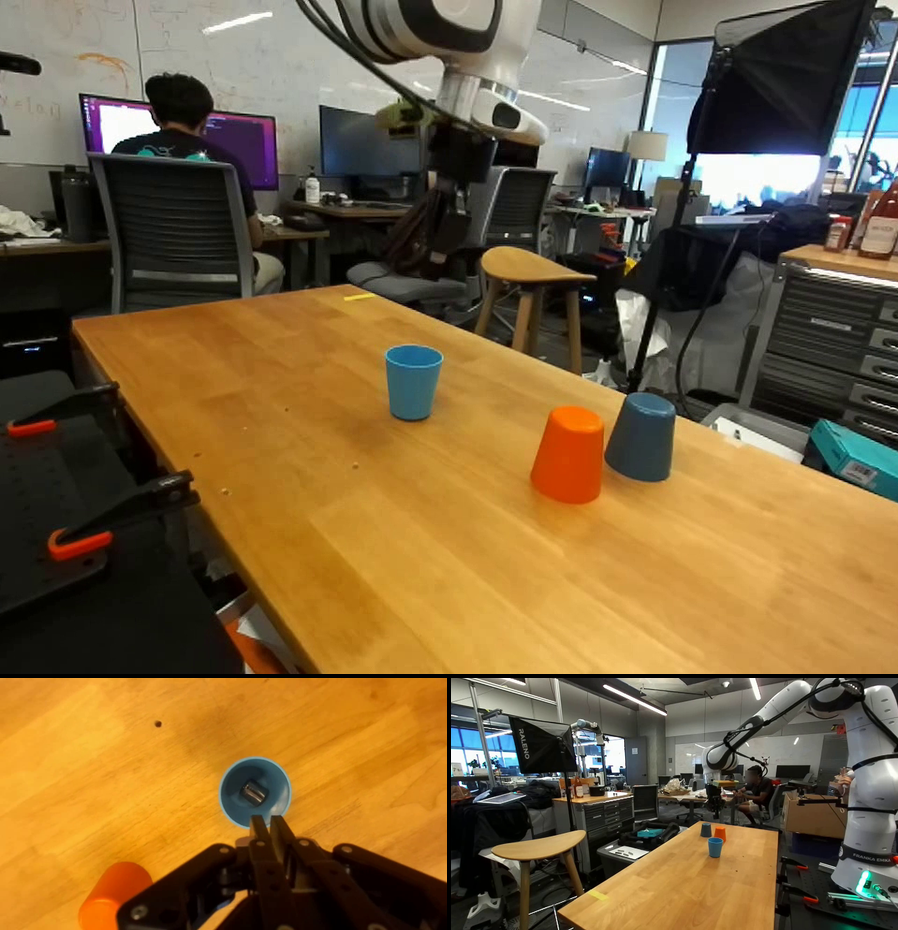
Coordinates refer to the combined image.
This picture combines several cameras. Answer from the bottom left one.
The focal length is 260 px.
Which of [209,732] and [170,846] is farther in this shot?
[170,846]

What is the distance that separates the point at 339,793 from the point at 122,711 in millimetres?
313

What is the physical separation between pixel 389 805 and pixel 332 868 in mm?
319

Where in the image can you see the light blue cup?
(277, 779)

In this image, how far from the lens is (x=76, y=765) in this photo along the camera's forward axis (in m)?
0.348

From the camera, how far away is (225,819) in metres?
0.361

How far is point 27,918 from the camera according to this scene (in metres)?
0.387

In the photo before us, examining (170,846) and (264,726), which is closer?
(264,726)

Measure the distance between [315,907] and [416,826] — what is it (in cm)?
36.5

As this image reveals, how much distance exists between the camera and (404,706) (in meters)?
0.335

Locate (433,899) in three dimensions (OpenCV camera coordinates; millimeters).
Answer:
(74, 33, 91)

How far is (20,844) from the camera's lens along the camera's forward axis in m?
0.368

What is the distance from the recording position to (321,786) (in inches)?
13.91

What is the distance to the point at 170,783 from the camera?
1.158 ft

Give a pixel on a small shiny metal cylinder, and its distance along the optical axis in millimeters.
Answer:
(254, 792), 326 millimeters

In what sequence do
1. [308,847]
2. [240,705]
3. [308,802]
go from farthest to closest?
[308,802]
[240,705]
[308,847]

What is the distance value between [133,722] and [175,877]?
0.292 metres

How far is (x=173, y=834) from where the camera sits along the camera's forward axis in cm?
36.5

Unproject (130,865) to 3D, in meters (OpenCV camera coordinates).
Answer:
(-0.132, 0.085, 0.361)
